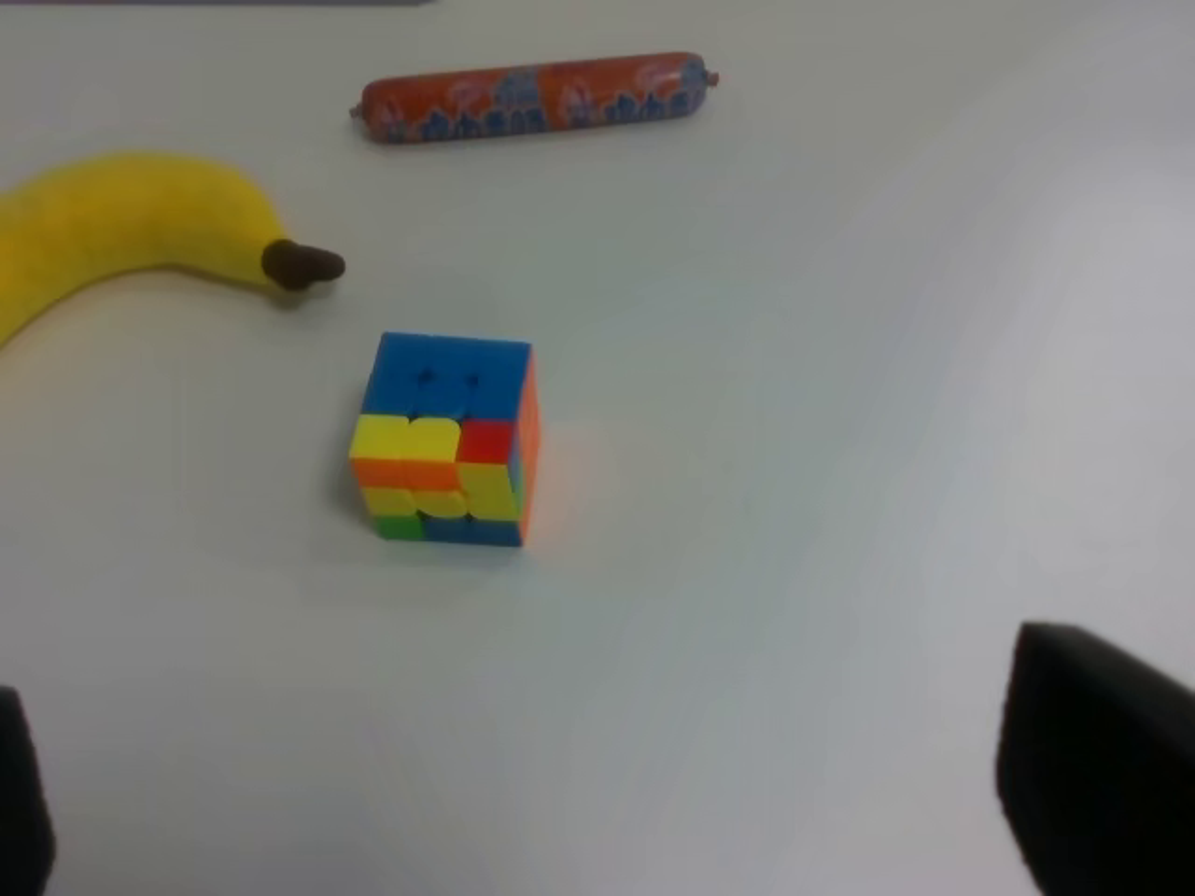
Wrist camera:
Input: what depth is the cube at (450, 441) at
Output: It's about 39.9 cm away.
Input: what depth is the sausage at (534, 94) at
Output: It's about 62.1 cm away.
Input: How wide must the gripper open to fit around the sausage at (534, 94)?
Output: 3.5 cm or so.
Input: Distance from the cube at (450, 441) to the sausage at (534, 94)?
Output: It's about 29.5 cm.
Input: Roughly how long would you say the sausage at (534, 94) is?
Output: Roughly 20.3 cm.
